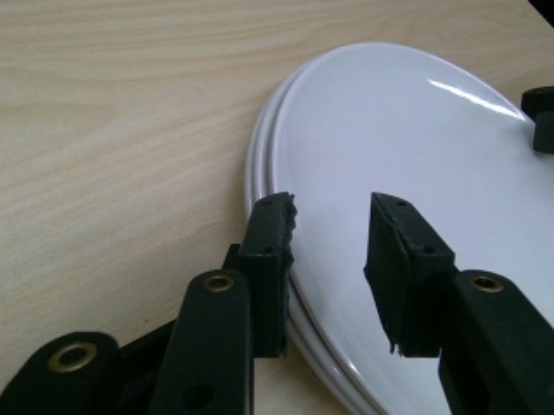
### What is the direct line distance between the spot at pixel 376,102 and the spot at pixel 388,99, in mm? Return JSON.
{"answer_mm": 10}

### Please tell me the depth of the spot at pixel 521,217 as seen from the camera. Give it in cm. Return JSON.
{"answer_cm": 21.0}

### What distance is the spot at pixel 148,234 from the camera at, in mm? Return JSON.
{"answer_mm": 135}

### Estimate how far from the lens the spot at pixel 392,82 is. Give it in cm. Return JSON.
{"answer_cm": 20.6}

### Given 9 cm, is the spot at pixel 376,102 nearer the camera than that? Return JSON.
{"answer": false}

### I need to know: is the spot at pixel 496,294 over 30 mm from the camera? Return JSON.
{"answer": true}

